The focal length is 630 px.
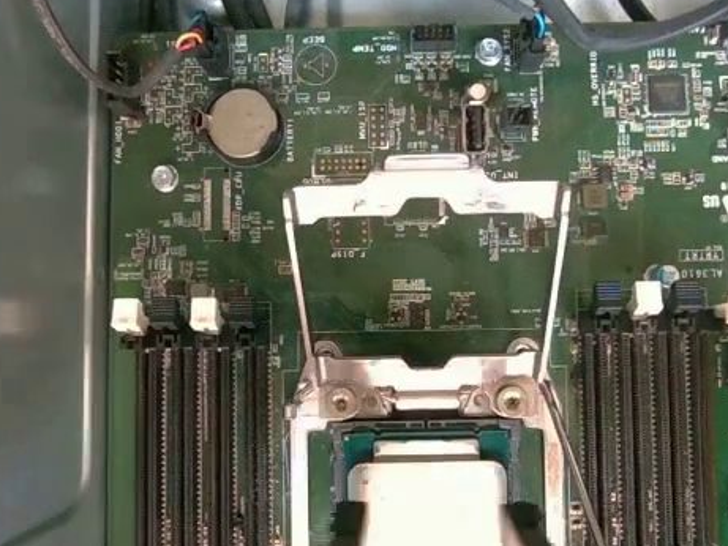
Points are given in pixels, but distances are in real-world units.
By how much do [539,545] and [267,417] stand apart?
0.082 m

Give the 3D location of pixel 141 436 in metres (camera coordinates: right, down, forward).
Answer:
(-0.062, 0.045, 0.177)

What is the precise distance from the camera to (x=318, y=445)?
0.573 feet

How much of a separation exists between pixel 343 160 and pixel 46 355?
0.093m

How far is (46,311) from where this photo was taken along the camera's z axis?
159 millimetres

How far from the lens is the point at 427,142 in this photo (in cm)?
18.1

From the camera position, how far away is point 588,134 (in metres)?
0.178

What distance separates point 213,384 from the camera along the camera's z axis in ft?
0.577

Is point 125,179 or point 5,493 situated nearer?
point 5,493

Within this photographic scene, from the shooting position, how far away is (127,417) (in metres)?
0.179

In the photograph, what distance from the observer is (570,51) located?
0.180 metres

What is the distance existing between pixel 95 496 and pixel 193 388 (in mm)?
40

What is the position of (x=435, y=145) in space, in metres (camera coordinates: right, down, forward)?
(0.021, -0.037, 0.180)

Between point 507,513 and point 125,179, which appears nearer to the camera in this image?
point 507,513

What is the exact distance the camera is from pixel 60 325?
0.540 feet

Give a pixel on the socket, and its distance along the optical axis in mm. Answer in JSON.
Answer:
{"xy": [315, 444], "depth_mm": 175}

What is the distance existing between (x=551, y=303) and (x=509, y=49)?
7.5 cm

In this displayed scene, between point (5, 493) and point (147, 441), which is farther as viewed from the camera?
point (147, 441)
